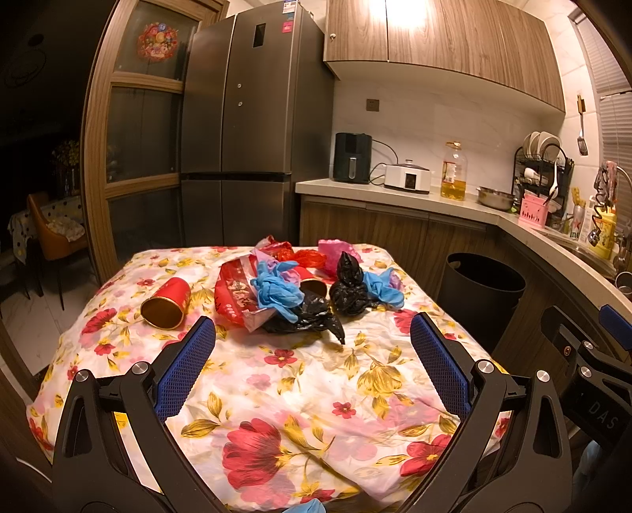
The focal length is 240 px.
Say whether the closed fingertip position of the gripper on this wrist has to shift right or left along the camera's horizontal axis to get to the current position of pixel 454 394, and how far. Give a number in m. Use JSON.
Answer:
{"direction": "right", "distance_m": 0.050}

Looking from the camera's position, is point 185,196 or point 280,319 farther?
point 185,196

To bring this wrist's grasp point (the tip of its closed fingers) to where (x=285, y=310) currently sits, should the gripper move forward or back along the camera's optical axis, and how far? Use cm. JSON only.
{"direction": "forward", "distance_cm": 18.6}

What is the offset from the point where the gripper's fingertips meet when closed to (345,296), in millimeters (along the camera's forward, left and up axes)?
(276, -55, -42)

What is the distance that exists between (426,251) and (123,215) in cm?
153.8

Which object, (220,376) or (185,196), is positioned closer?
(220,376)

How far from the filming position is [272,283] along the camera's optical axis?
0.34 meters

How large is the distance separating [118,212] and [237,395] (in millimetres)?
1210

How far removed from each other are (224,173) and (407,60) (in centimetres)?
114.5

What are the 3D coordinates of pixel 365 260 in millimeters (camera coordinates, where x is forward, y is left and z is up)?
(697, -155, -26)

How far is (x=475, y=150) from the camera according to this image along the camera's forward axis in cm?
121.9

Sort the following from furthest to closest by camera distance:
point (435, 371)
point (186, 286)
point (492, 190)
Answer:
1. point (492, 190)
2. point (186, 286)
3. point (435, 371)

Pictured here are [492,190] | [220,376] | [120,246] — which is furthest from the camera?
[492,190]

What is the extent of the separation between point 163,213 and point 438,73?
71.36 inches

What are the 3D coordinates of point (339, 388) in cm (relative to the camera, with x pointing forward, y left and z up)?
(27.6, -3.5, -17.9)

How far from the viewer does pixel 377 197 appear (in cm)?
102.1

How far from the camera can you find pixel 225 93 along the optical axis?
95.3cm

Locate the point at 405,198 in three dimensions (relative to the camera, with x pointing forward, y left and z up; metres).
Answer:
(0.978, -0.402, 0.229)

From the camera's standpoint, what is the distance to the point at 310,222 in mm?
1183

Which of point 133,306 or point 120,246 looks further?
point 120,246

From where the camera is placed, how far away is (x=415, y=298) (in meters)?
0.49

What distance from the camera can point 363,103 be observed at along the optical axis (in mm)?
1375

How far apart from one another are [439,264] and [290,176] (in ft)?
2.65

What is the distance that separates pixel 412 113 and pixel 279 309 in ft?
5.09

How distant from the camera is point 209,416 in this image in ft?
0.66

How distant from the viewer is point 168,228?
51.77 inches

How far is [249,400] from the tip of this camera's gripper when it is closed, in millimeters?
185
